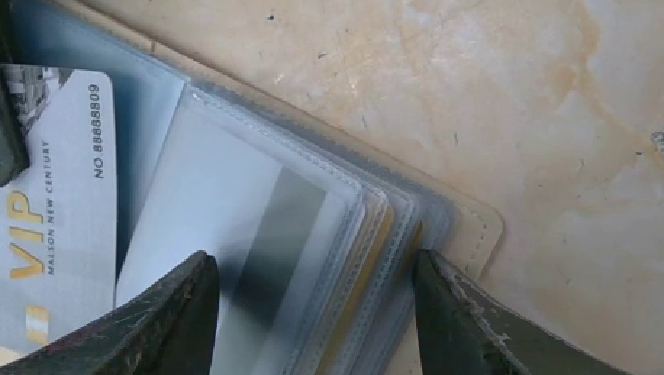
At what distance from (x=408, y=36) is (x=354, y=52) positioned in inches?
0.54

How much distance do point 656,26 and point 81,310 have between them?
0.529 ft

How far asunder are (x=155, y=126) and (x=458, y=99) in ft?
0.256

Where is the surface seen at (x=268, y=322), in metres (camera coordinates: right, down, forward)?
(-0.014, 0.031, 0.145)

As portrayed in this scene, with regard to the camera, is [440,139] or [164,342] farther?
[440,139]

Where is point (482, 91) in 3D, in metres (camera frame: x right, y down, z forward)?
(0.035, -0.022, 0.145)

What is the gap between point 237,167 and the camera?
5.77 inches

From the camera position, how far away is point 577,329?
0.146 m

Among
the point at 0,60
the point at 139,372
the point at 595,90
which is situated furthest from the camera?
the point at 0,60

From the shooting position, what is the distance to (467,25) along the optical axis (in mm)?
144

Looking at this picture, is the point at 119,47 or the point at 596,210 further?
the point at 119,47

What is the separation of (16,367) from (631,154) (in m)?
0.124

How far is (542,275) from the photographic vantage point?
0.482 feet

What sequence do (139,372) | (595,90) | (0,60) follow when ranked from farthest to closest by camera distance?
1. (0,60)
2. (595,90)
3. (139,372)

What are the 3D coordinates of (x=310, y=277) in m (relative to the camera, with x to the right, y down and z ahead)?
(-0.005, 0.020, 0.140)

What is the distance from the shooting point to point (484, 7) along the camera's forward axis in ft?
0.468

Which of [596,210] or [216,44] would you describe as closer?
[596,210]

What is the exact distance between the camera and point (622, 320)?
14.3 centimetres

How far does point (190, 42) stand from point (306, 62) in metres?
0.034

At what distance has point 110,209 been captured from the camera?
0.545 ft

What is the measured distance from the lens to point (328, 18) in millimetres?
154

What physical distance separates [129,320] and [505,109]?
9.4cm

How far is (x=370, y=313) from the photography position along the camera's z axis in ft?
0.473
